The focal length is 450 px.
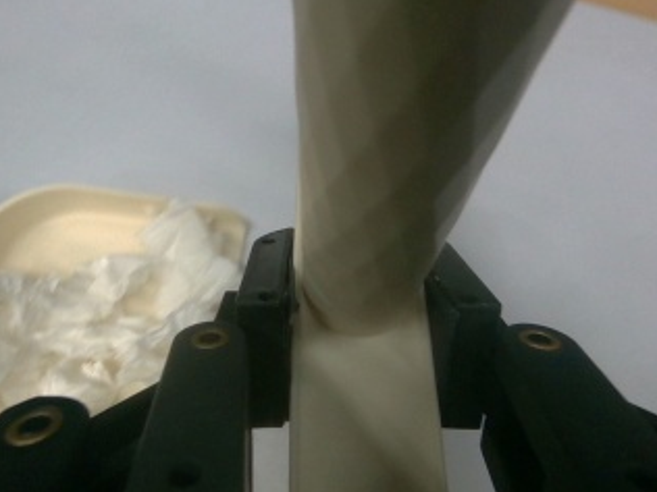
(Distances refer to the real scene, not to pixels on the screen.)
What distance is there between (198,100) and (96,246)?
0.101m

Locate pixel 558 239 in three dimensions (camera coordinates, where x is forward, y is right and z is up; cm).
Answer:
(20.4, 10.0, 0.3)

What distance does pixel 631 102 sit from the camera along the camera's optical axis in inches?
9.52

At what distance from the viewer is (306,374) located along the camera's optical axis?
0.261 ft

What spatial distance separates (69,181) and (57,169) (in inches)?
0.46

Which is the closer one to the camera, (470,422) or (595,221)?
(470,422)

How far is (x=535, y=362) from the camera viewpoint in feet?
0.222

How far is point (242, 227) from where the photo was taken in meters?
0.205

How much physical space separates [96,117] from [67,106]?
2.1cm

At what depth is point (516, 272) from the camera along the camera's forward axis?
0.196 metres

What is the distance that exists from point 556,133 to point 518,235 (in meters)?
0.066

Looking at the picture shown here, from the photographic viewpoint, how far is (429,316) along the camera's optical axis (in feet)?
0.280

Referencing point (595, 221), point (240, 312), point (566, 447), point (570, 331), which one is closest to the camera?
point (566, 447)

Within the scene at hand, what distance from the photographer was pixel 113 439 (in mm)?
62

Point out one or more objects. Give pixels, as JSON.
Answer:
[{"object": "brush", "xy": [404, 129]}]

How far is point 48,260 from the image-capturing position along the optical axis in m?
0.185

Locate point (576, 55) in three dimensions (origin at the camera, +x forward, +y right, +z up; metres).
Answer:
(0.259, 0.139, 0.107)

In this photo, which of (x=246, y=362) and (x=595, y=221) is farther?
(x=595, y=221)
